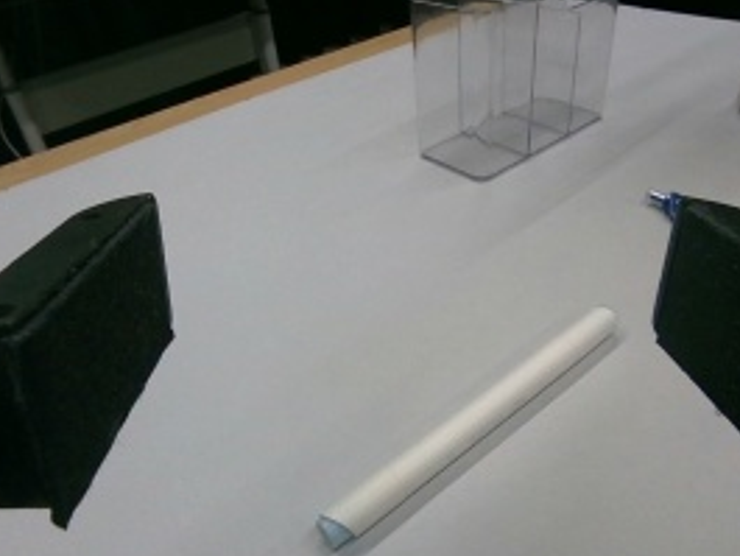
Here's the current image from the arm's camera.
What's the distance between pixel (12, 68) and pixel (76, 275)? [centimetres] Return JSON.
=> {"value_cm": 179}
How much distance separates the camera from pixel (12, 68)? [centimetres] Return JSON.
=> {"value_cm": 153}
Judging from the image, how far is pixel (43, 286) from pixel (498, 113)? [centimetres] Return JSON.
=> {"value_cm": 33}
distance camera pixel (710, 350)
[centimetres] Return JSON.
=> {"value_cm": 9}
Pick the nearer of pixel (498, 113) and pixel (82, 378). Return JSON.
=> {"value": "pixel (82, 378)"}
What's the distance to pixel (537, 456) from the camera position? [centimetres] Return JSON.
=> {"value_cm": 22}
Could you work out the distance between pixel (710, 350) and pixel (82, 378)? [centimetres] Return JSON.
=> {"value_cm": 9}
